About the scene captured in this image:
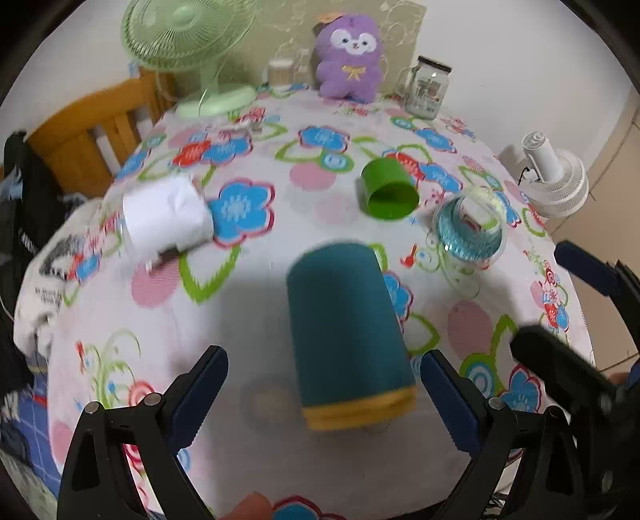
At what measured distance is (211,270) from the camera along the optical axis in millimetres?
196

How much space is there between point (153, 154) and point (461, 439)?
0.455m

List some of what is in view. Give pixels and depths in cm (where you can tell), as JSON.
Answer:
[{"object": "white-wrapped jar", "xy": [165, 218], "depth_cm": 15.3}, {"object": "green fan", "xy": [188, 47]}, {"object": "teal cup", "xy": [346, 321], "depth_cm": 12.7}, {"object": "glass jar", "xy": [427, 88]}, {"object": "clear glass", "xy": [470, 226]}, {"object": "green cup", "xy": [388, 189]}]

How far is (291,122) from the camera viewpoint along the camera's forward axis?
336 millimetres

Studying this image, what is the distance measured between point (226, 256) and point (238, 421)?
0.136 m

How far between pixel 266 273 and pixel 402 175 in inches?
6.02

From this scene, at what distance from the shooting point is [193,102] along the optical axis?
33.8cm

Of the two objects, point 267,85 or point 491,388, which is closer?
point 491,388

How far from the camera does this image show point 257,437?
5.43 inches

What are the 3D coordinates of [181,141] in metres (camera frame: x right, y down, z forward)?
(-0.222, -0.215, 0.296)

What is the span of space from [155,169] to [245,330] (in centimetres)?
27.5

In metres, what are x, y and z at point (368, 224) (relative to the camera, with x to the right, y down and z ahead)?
(0.046, -0.054, 0.237)

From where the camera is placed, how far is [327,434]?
0.144m

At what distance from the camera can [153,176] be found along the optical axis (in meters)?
0.253

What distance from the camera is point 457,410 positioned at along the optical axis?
7.0 centimetres

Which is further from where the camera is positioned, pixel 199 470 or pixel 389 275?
pixel 389 275

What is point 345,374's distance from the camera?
0.115m

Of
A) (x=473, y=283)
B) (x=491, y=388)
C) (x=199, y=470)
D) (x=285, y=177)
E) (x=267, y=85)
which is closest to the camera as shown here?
(x=199, y=470)
